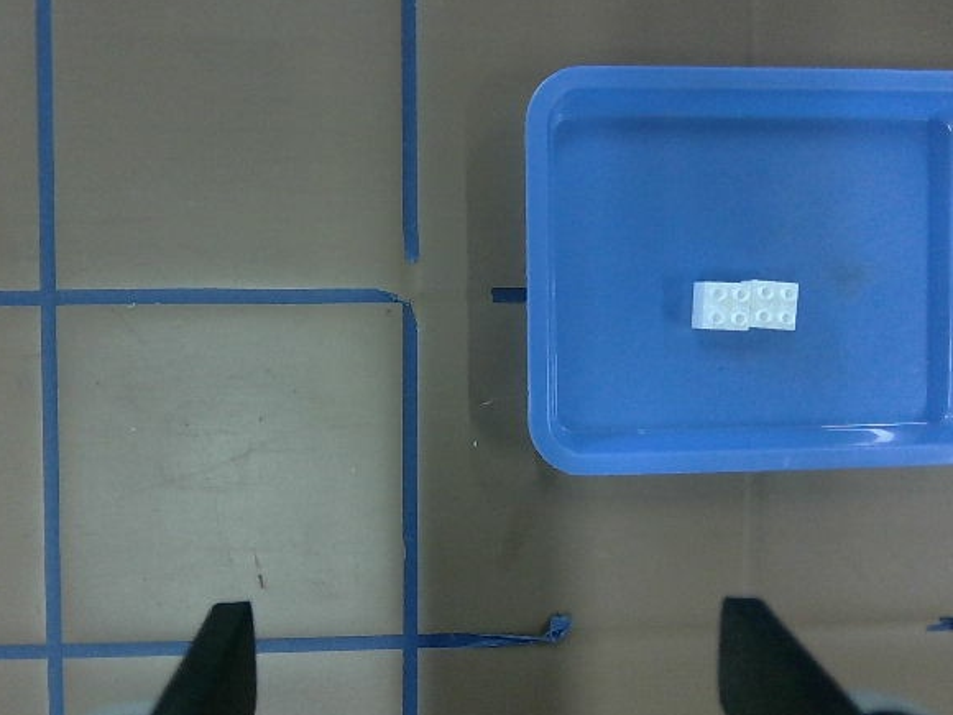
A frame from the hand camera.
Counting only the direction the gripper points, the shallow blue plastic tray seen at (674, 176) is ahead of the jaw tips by 15.2 in.
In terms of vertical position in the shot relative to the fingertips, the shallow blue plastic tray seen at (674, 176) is further up.
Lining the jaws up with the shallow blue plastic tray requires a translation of 6.0 in to the right and 4.9 in up.
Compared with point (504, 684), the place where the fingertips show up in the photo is higher.
